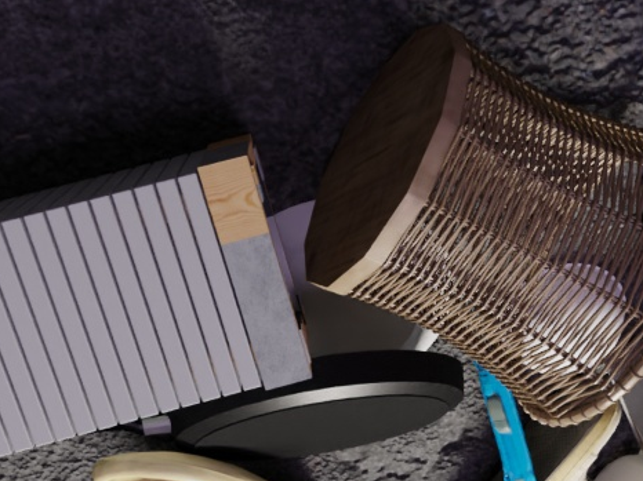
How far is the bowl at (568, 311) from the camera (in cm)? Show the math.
Edges: (570, 262), (570, 373)
Real span ≈ 9.2 cm
Span in pixels = 373 - 262 = 111 px
Focal length ≈ 1270 px
Distance from the camera = focal length · real span / span in pixels = 1270 · 9.2 / 111 = 105.3 cm
